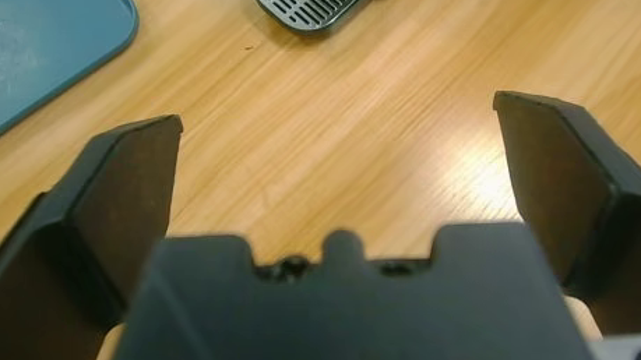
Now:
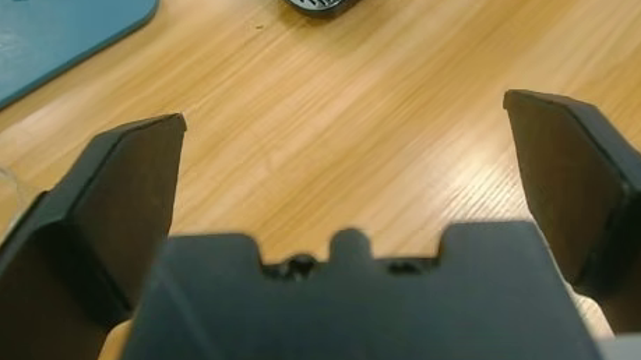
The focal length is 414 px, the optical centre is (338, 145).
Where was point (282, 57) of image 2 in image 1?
[276, 81]
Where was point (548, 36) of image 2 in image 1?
[562, 46]
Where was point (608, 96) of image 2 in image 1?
[628, 112]
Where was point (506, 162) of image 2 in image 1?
hidden
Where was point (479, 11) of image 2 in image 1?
[488, 20]
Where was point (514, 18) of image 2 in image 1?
[526, 27]
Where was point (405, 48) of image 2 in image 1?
[408, 65]
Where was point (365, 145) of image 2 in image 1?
[368, 176]
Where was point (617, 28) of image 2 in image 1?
[638, 34]
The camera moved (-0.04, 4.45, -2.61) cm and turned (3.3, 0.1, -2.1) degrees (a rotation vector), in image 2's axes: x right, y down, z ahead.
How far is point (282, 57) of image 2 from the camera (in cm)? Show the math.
In image 1: (276, 81)
Lens distortion: small
Without the rotation = (276, 81) rotated by (-3.3, -0.1, 2.1) degrees = (278, 103)
Shift in y = 103 - 57 = 46 px
Pixels from centre = 103 - 145 = -42 px
Depth = (focal length * move down - pixels from centre * move ahead) / shift = (414 * 4.45 - (-42) * (-2.61)) / 46 = (1842.3 - 109.62) / 46 = 1732.68 / 46 = 37.7 cm
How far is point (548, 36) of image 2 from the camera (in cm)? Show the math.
In image 1: (562, 46)
Lens distortion: small
Without the rotation = (562, 46) rotated by (-3.3, -0.1, 2.1) degrees = (562, 79)
Shift in y = 79 - 36 = 43 px
Pixels from centre = 79 - 145 = -66 px
Depth = (focal length * move down - pixels from centre * move ahead) / shift = (414 * 4.45 - (-66) * (-2.61)) / 43 = (1842.3 - 172.26) / 43 = 1670.04 / 43 = 38.8 cm
